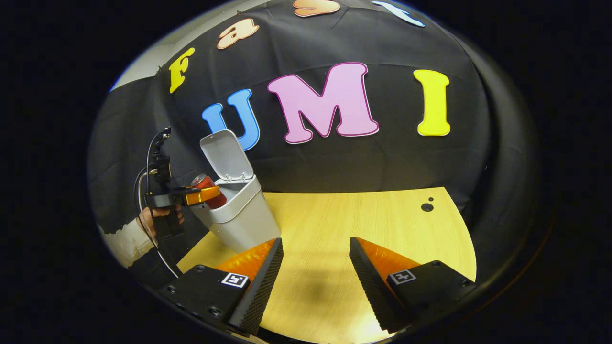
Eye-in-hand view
Of the spot at pixel (301,286) and the spot at pixel (365,135), the lower depth value goes to the spot at pixel (301,286).
For the spot at pixel (431,144) versus the spot at pixel (308,275), the deeper object is the spot at pixel (431,144).
The actual distance between the spot at pixel (431,144) and the spot at pixel (308,275) is close to 70.9 cm.
By my estimate, the spot at pixel (421,256) is 32.6 cm from the camera.
